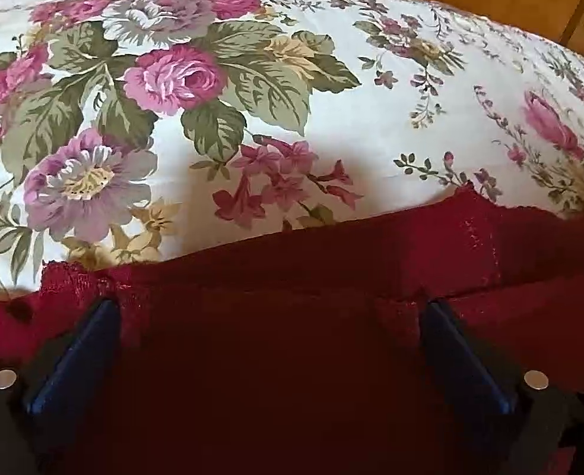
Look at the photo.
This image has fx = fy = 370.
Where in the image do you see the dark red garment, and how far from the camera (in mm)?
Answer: x=273, y=399, 103 mm
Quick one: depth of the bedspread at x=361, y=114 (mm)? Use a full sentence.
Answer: The depth of the bedspread at x=361, y=114 is 178 mm.
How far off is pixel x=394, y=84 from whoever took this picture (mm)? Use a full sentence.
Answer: The distance from the camera to pixel x=394, y=84 is 195 mm.
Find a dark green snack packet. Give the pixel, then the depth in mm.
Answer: I can't find the dark green snack packet in this picture.
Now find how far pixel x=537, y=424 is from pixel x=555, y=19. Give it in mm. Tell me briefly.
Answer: Straight-line distance, pixel x=555, y=19 to pixel x=537, y=424: 617 mm.
